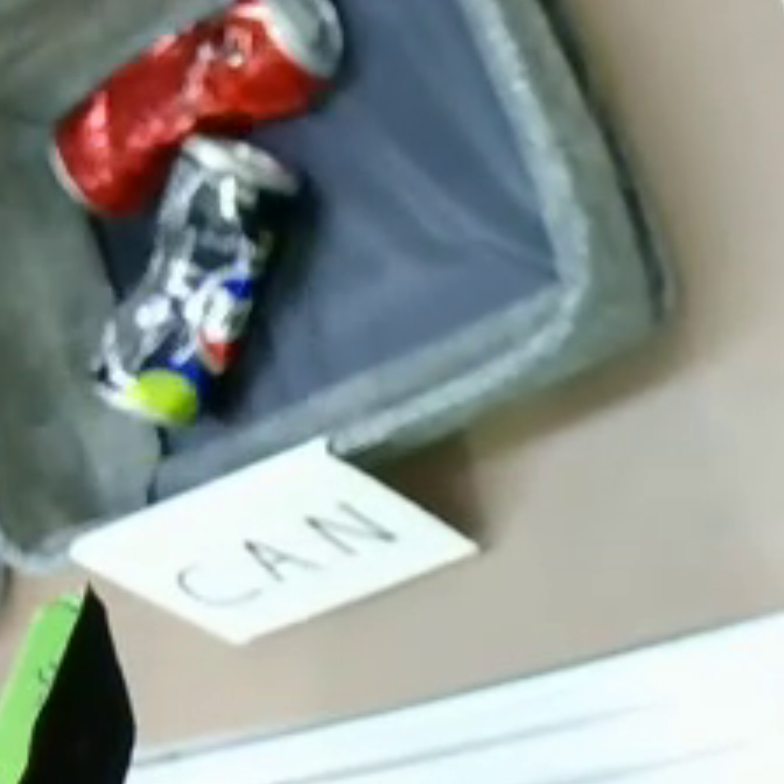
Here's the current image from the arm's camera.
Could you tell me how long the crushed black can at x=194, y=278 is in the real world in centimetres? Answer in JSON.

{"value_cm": 11.8}

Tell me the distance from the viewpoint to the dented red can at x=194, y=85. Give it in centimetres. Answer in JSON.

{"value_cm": 50.9}

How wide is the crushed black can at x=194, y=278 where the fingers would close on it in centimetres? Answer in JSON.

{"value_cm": 4.7}

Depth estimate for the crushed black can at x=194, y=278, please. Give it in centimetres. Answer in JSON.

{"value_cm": 50.4}

